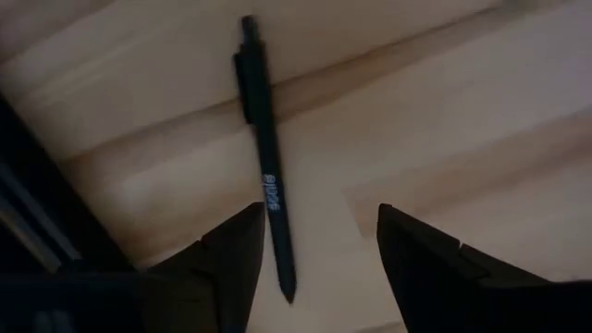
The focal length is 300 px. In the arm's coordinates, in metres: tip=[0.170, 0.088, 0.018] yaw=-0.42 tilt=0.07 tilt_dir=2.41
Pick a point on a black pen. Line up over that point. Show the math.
Black pen: pixel (265, 176)
Going straight down, the gripper lands at: (324, 183)
Offset right in the image ≈ -0.028 m
Offset up in the image ≈ 0.005 m
Image right, in the arm's axes = (cos(yaw), sin(yaw)) = (cos(-0.42), sin(-0.42)) = (0.913, -0.408)
Image up, in the arm's axes = (-sin(yaw), cos(yaw)) = (0.408, 0.913)
Move = offset right · image right + offset up · image up = -0.028 · (0.913, -0.408) + 0.005 · (0.408, 0.913) = (-0.024, 0.016) m
Target = tip + move = (0.170, 0.088) + (-0.024, 0.016) = (0.146, 0.104) m
Distance to move = √((-0.024)² + 0.016²) = 0.029 m
Lined up to begin with (within 0.02 m)? 0.029 ≥ 0.02, so no
